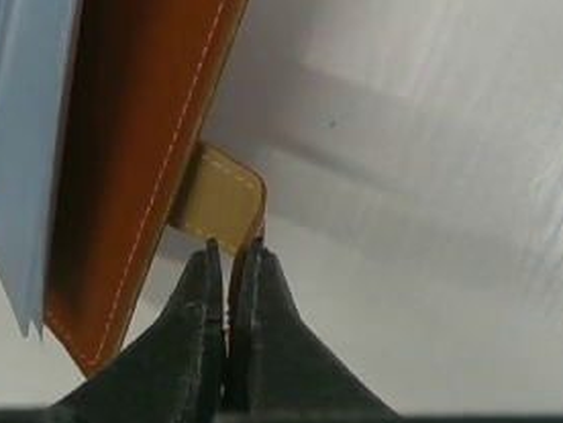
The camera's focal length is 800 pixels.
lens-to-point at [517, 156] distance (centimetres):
18.9
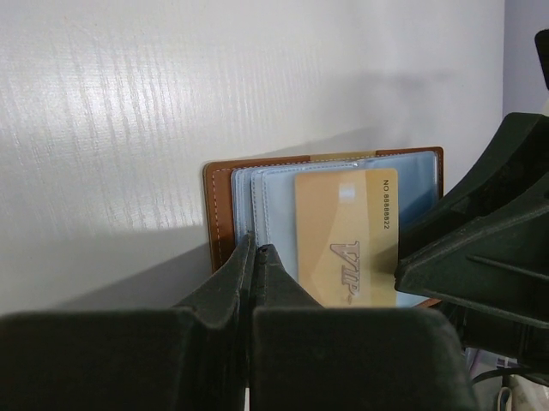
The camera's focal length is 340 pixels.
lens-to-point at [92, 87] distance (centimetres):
10.7
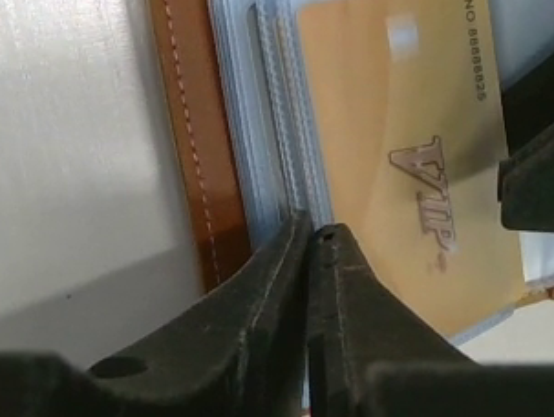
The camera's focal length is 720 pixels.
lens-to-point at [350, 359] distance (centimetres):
8.0
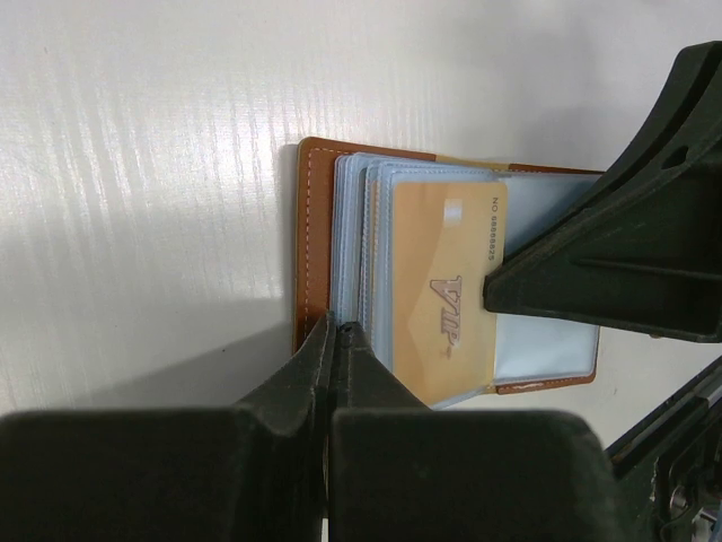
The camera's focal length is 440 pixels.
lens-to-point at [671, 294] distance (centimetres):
15.8
